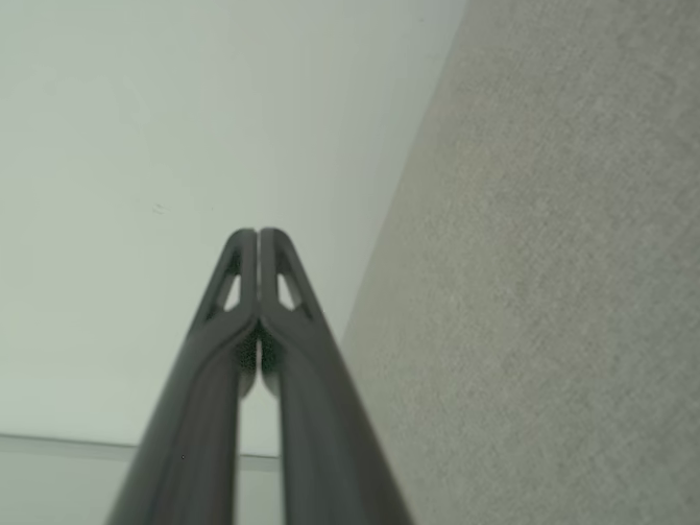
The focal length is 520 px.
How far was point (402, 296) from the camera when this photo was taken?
373 mm

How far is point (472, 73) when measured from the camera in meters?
0.300

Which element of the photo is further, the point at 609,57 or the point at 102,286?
the point at 102,286

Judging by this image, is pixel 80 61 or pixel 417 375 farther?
pixel 80 61

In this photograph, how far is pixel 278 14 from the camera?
0.549 m

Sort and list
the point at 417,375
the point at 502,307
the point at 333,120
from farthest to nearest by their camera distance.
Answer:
1. the point at 333,120
2. the point at 417,375
3. the point at 502,307

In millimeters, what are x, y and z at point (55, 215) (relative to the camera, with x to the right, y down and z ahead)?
(-376, -58, 596)

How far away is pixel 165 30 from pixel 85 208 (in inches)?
9.81

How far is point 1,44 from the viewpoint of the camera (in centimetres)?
48.5

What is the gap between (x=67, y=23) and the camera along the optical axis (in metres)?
0.503

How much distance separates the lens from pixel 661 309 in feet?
0.577

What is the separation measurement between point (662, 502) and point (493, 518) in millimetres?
90

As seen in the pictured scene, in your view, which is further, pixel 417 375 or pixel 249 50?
pixel 249 50

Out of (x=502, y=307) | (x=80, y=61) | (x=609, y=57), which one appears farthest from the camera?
(x=80, y=61)

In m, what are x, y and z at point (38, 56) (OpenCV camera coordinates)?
(-0.352, -0.233, 0.507)

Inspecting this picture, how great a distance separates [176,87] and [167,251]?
9.15 inches

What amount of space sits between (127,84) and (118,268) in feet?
0.838

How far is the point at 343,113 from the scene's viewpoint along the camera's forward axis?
2.109 feet

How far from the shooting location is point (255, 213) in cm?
71.2

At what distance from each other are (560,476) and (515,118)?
0.154 metres

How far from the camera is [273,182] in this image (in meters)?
0.688

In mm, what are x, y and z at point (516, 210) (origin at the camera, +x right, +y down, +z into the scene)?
(74, -24, 246)

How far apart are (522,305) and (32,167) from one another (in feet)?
1.884
